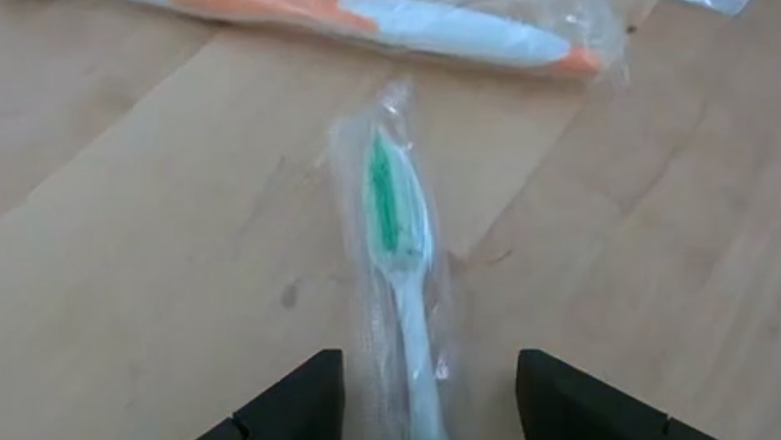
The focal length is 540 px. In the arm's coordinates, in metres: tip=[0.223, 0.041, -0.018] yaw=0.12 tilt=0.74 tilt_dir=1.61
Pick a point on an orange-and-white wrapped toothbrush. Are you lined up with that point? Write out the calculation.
Orange-and-white wrapped toothbrush: at (373, 17)
Going straight down, the gripper lands at: (427, 367)
Error right in the picture ≈ -0.011 m
Error up in the picture ≈ 0.082 m
Picture right, in the arm's axes = (cos(yaw), sin(yaw)) = (cos(0.12), sin(0.12)) = (0.993, 0.120)
Picture up, in the arm's axes = (-sin(yaw), cos(yaw)) = (-0.120, 0.993)
Move = error right × picture right + error up × picture up = -0.011 × (0.993, 0.120) + 0.082 × (-0.120, 0.993) = (-0.021, 0.080) m
New position = tip + move = (0.223, 0.041) + (-0.021, 0.080) = (0.202, 0.121) m
Length of the move = √((-0.021)² + 0.080²) = 0.083 m
Lined up (within 0.02 m)? 0.083 ≥ 0.02, so no
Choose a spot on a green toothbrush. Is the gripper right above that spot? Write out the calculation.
Green toothbrush: at (398, 244)
Going straight down, the gripper lands at: (427, 367)
Error right in the picture ≈ -0.006 m
Error up in the picture ≈ 0.022 m
Picture right, in the arm's axes = (cos(yaw), sin(yaw)) = (cos(0.12), sin(0.12)) = (0.993, 0.120)
Picture up, in the arm's axes = (-sin(yaw), cos(yaw)) = (-0.120, 0.993)
Move = error right × picture right + error up × picture up = -0.006 × (0.993, 0.120) + 0.022 × (-0.120, 0.993) = (-0.009, 0.021) m
New position = tip + move = (0.223, 0.041) + (-0.009, 0.021) = (0.214, 0.062) m
Length of the move = √((-0.009)² + 0.021²) = 0.023 m
Lined up (within 0.02 m)? 0.023 ≥ 0.02, so no
